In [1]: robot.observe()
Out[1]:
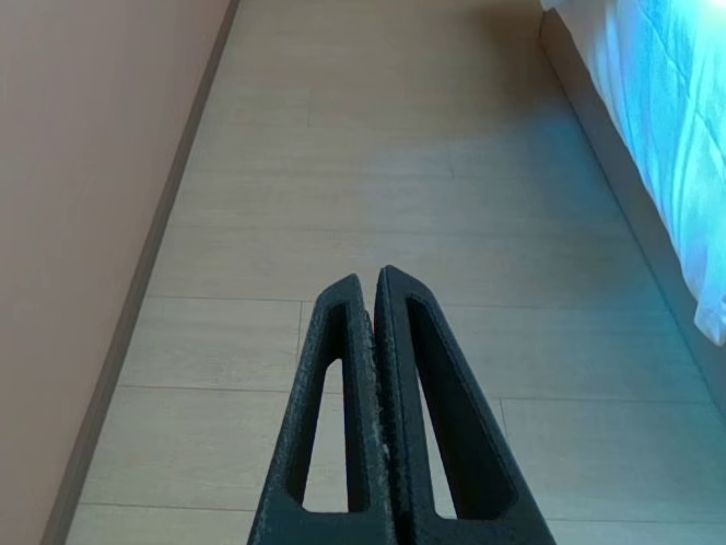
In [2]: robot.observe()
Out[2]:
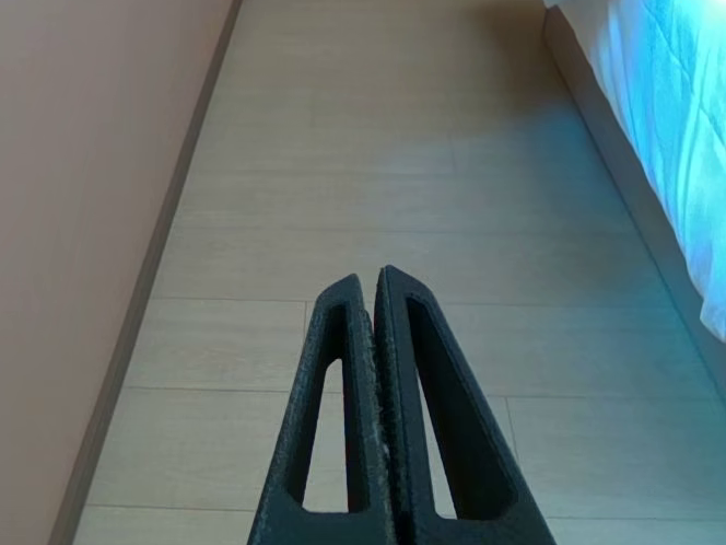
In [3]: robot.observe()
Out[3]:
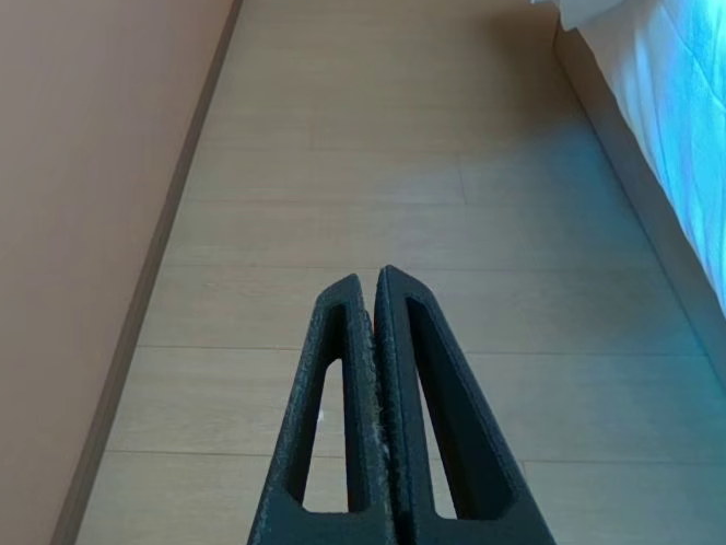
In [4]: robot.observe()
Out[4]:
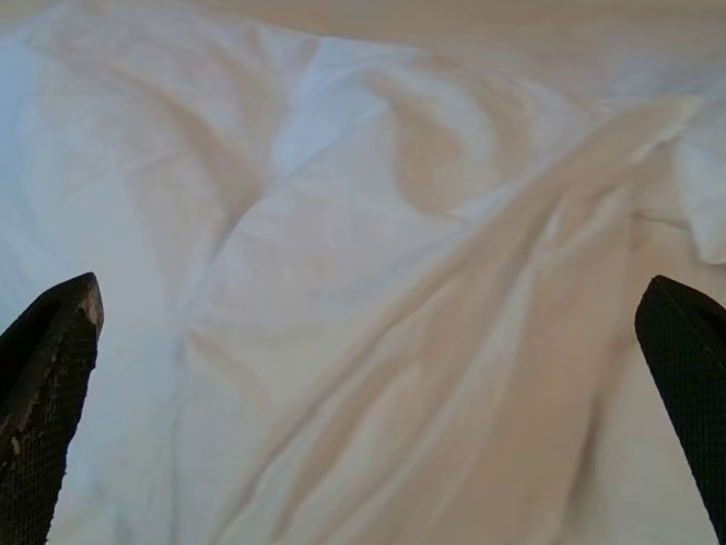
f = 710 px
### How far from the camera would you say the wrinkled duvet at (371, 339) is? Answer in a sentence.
It's roughly 0.35 meters from the lens.

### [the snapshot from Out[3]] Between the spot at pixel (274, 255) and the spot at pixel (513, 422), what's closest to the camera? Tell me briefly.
The spot at pixel (513, 422), it seems.

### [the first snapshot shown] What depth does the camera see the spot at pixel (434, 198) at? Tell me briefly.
Estimated at 1.38 meters.

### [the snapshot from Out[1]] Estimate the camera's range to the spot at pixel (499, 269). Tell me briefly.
1.23 meters from the camera.

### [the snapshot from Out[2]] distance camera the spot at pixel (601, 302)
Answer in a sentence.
That's 1.17 meters.

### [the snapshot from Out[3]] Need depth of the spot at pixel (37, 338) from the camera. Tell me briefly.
Estimated at 0.74 meters.

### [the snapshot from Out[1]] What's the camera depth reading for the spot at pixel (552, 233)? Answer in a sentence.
The spot at pixel (552, 233) sits about 1.31 meters away.

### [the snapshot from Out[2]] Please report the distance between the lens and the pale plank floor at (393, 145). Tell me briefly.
Estimated at 1.53 meters.

